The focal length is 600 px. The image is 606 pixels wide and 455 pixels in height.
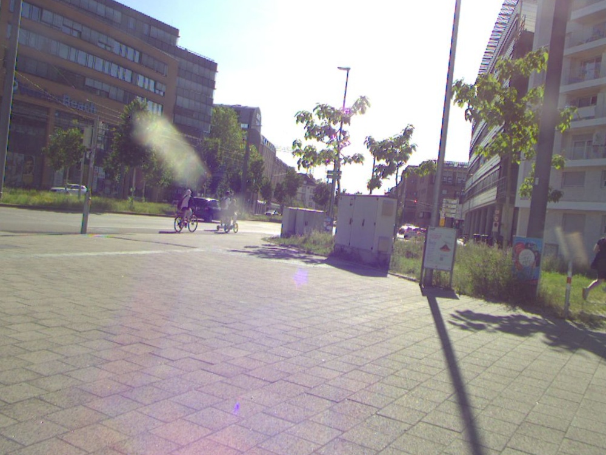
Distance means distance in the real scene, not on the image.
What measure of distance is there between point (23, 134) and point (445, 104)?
7208cm

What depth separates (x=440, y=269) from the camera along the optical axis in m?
12.9

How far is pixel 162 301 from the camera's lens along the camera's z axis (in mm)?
7776

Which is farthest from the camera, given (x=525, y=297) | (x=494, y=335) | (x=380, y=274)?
(x=380, y=274)

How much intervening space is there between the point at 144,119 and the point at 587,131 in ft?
103

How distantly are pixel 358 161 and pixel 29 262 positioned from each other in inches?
581

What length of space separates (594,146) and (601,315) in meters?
34.5

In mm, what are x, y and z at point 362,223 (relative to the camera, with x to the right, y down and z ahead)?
(1710, -114, 17153)

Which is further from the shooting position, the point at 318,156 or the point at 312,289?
the point at 318,156

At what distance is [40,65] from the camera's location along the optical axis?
74.3 m

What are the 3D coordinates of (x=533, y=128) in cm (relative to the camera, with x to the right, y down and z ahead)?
(561, -231, 1450)

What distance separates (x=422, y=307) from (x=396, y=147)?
76.0 ft

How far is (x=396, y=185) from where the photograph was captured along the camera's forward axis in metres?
32.7

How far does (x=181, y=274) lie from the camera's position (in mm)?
10670

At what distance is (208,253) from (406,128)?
733 inches

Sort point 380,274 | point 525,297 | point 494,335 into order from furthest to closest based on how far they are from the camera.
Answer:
1. point 380,274
2. point 525,297
3. point 494,335

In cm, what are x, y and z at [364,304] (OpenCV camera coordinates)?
(95, 115, 928)

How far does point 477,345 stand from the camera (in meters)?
6.96

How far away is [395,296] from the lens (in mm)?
10736

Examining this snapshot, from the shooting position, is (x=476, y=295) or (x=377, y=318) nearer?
(x=377, y=318)

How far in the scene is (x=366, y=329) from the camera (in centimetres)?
730

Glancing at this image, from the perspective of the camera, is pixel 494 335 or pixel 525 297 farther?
pixel 525 297

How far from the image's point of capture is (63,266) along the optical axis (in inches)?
404
